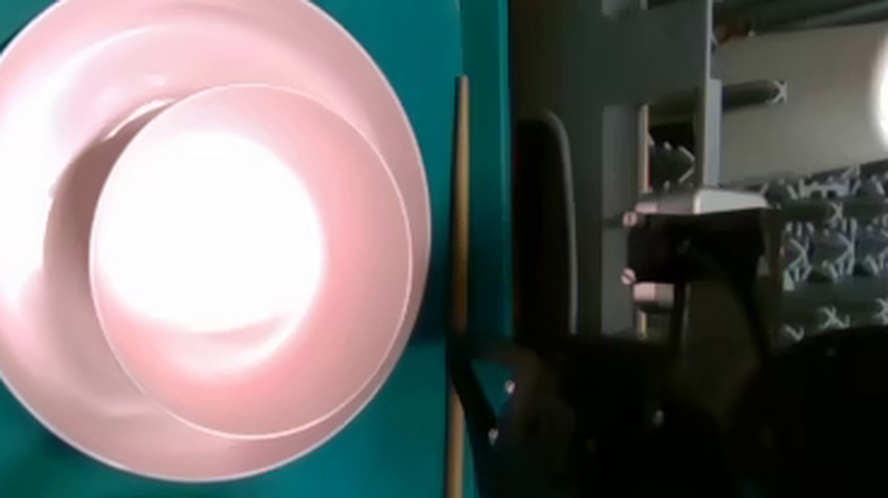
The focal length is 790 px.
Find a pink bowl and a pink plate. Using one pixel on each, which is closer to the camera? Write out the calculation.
Pink bowl: at (251, 249), depth ≈ 31.0 cm
Pink plate: at (169, 30), depth ≈ 28.0 cm
Depths: 28.0 < 31.0
Closer to the camera: pink plate
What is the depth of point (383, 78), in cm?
31.2
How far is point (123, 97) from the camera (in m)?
0.279
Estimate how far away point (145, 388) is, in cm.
24.6
